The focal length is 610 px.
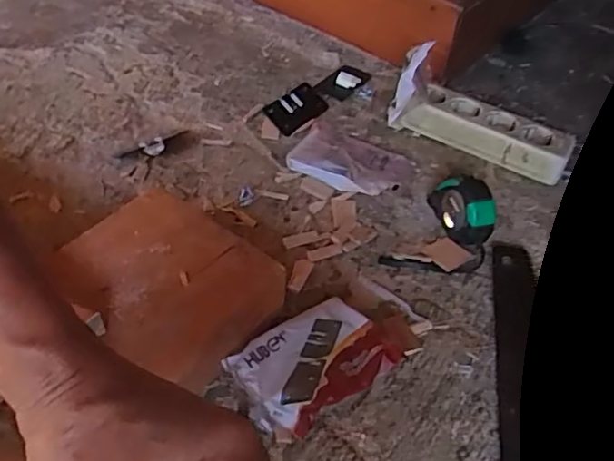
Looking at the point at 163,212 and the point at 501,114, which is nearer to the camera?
the point at 163,212

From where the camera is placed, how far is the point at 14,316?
233 millimetres

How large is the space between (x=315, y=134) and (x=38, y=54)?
1.308 feet

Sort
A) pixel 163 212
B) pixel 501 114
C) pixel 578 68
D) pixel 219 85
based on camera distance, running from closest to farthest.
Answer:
pixel 163 212
pixel 501 114
pixel 219 85
pixel 578 68

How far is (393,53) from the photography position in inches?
34.92

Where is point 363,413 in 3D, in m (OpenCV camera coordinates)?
(0.045, 0.147, 0.486)

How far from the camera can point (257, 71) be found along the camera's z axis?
32.09 inches

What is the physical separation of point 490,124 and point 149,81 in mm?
432

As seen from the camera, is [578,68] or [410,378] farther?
[578,68]

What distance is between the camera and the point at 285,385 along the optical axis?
47.1 centimetres

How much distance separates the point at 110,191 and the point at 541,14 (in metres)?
0.778

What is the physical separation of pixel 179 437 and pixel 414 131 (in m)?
0.565

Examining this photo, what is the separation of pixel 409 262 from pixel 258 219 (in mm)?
158

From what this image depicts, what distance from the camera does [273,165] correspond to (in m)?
0.682

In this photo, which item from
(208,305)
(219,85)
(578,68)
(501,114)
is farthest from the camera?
(578,68)

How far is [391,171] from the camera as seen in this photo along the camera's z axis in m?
0.691

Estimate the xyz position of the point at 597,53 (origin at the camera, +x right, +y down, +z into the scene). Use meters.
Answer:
(0.419, -0.257, 0.876)

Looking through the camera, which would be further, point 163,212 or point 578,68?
point 578,68

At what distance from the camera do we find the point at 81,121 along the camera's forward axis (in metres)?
0.713

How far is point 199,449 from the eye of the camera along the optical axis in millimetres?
240

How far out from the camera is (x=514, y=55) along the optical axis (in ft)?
2.966

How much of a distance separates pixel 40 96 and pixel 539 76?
26.75 inches

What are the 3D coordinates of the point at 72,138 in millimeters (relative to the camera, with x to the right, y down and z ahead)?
(-269, -106, 695)
